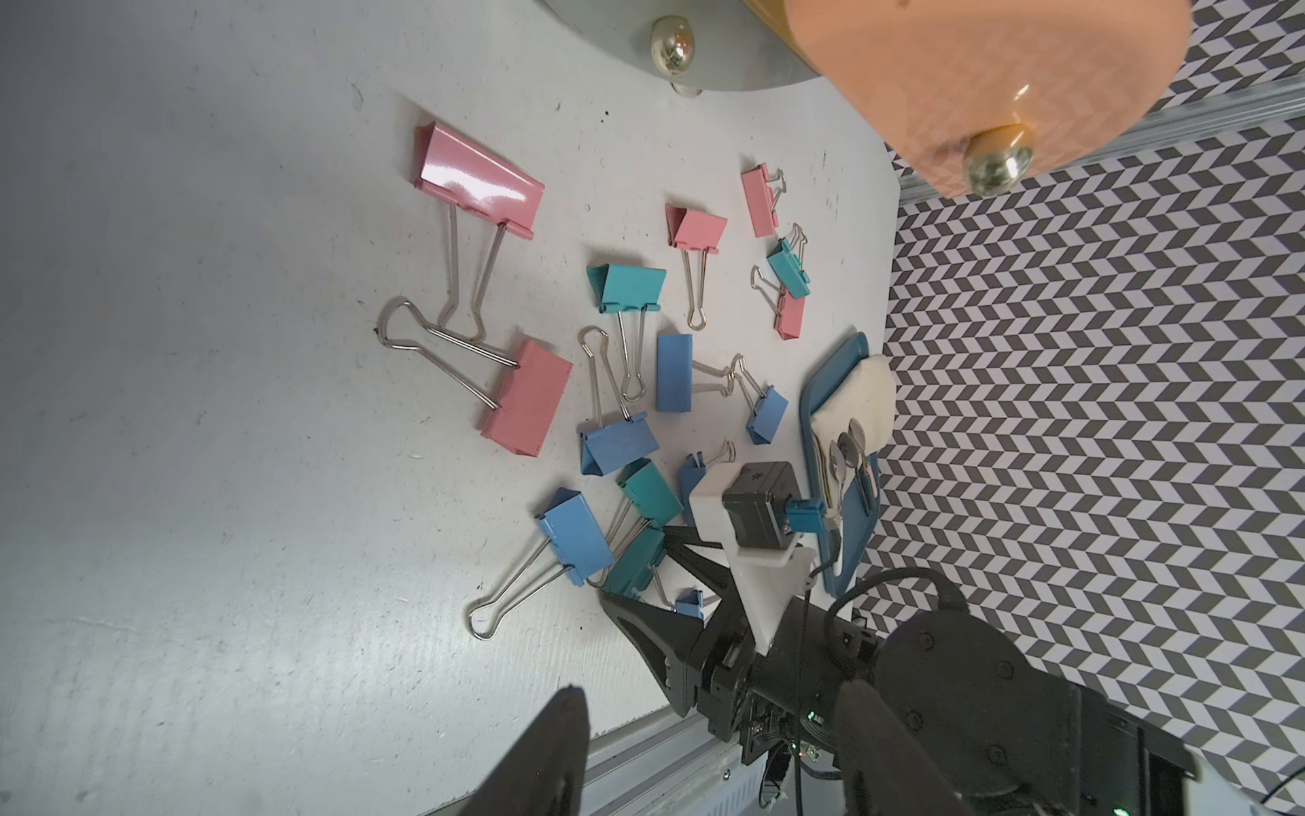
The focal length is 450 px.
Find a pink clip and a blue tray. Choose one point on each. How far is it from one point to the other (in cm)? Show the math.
Pink clip: at (464, 177), depth ≈ 20.1 cm
Blue tray: at (822, 383), depth ≈ 57.3 cm
Offset across the image ≈ 27.5 cm
Depth offset = 57.3 - 20.1 = 37.2 cm
Total distance = √(offset across the image² + depth offset²) = √(27.5² + 37.2²) = 46.3 cm
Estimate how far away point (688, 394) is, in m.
0.343
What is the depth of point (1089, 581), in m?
0.638
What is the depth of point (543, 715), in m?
0.078
